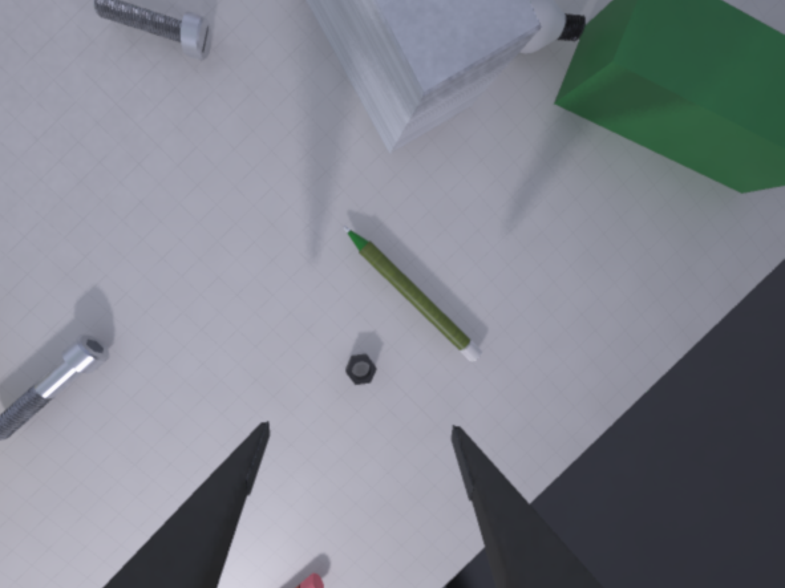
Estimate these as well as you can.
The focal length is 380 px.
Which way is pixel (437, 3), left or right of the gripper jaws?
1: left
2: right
2
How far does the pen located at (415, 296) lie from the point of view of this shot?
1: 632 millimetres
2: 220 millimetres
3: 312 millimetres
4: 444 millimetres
2
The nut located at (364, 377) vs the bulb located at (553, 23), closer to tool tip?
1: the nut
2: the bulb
1
